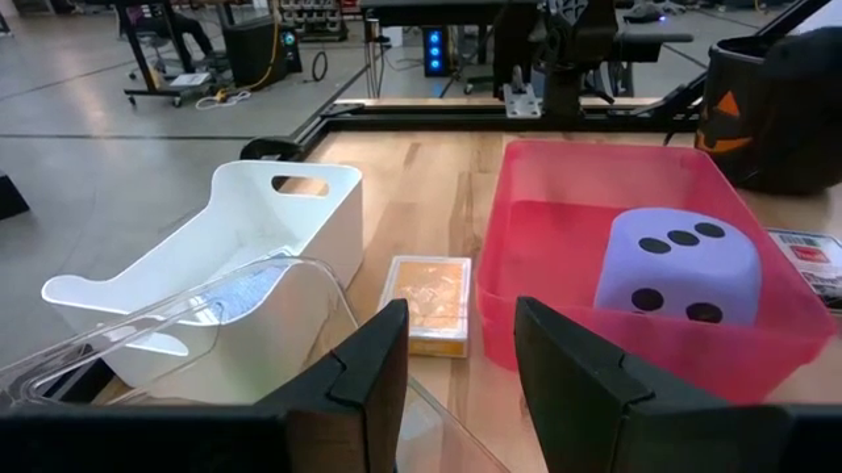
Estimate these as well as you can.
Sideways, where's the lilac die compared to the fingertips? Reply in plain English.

The arm's lateral step to align the jaws with the lilac die is 130 mm to the right.

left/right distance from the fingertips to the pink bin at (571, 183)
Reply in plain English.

Measured left/right from the fingertips, the pink bin sits 143 mm to the right.

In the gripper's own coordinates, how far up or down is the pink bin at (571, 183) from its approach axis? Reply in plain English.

The up/down offset of the pink bin at (571, 183) from the tool axis, in the gripper's own frame, is 41 mm down.

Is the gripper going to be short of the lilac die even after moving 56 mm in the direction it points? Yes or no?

Yes.

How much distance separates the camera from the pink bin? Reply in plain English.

The pink bin appears at a camera distance of 448 mm.

